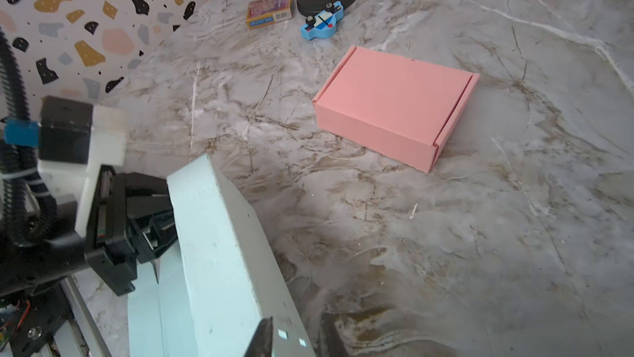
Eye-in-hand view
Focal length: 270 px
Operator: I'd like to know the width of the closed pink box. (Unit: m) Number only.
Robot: 0.111
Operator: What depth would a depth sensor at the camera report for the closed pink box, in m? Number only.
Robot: 0.297
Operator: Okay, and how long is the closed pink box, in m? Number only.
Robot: 0.156
